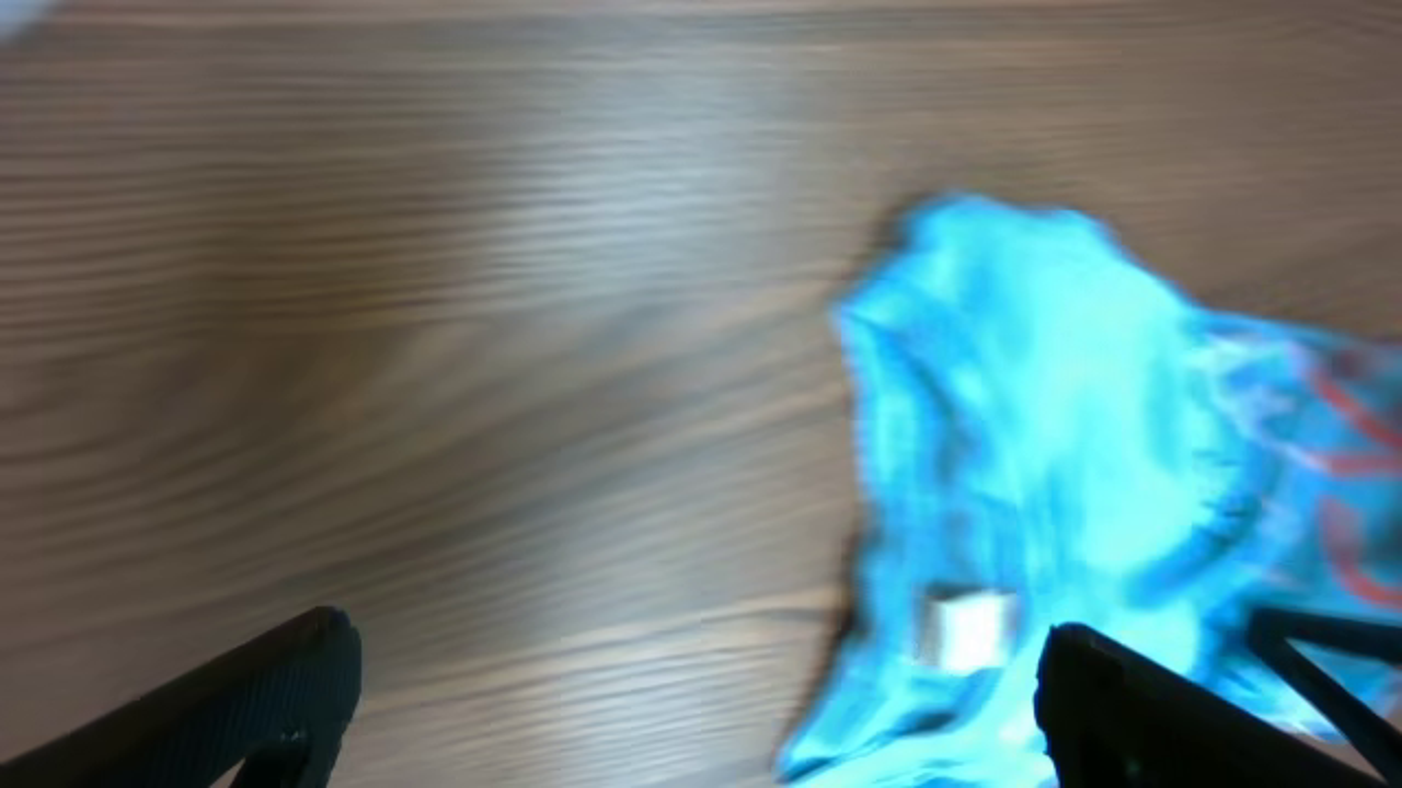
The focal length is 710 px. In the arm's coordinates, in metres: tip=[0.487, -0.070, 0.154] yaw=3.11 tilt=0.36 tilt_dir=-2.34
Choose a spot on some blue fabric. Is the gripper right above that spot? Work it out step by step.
Blue fabric: pixel (1131, 447)
Going straight down, the gripper lands at: (590, 406)
Error right in the picture ≈ 0.227 m
Error up in the picture ≈ -0.027 m
Picture right, in the arm's axes = (cos(yaw), sin(yaw)) = (cos(3.11), sin(3.11)) = (-1.000, 0.032)
Picture up, in the arm's axes = (-sin(yaw), cos(yaw)) = (-0.032, -1.000)
Move = error right × picture right + error up × picture up = 0.227 × (-1.000, 0.032) + (-0.027) × (-0.032, -1.000) = (-0.226, 0.034) m
Goal = tip + move = (0.487, -0.070) + (-0.226, 0.034) = (0.261, -0.036) m
Length of the move = √((-0.226)² + 0.034²) = 0.229 m
Lined up (within 0.02 m)? 0.229 ≥ 0.02, so no
